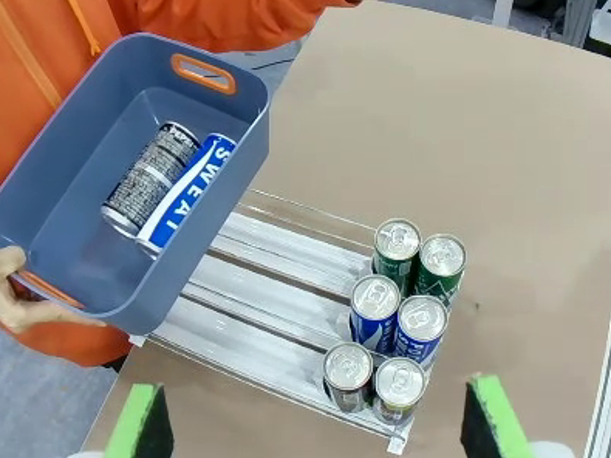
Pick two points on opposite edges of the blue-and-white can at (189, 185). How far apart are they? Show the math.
Actual size ≈ 13.4 cm
Opposite edges: (145, 248), (225, 137)
Size in pixels = √((225 - 145)² + (248 - 137)²) = 137 px
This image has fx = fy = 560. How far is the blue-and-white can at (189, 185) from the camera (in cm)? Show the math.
Depth = focal length × actual size / size in pixels = 560 × 13.4 / 137 = 54.8 cm
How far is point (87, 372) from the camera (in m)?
1.605
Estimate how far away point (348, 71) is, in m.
0.946
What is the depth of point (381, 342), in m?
0.610
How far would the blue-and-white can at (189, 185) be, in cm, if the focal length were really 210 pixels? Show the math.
Depth = focal length × actual size / size in pixels = 210 × 13.4 / 137 = 20.5 cm
